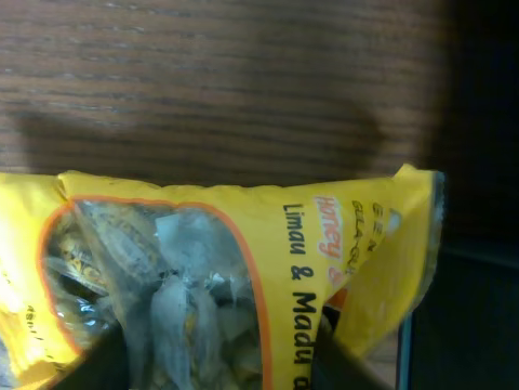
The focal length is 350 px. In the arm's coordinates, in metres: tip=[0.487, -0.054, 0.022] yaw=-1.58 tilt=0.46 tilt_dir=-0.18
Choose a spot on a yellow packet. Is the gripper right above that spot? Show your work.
Yellow packet: pixel (301, 234)
Going straight down, the gripper lands at: (212, 319)
Error right in the picture ≈ 0.017 m
Error up in the picture ≈ 0.026 m
Picture right, in the arm's axes = (cos(yaw), sin(yaw)) = (cos(-1.58), sin(-1.58)) = (-0.009, -1.000)
Picture up, in the arm's axes = (-sin(yaw), cos(yaw)) = (1.000, -0.009)
Move = error right * picture right + error up * picture up = 0.017 * (-0.009, -1.000) + 0.026 * (1.000, -0.009) = (0.026, -0.017) m
New position = tip + move = (0.487, -0.054) + (0.026, -0.017) = (0.513, -0.071) m
Length of the move = sqrt(0.026^2 + (-0.017)^2) = 0.031 m
Lined up (within 0.02 m)? 0.031 >= 0.02, so no
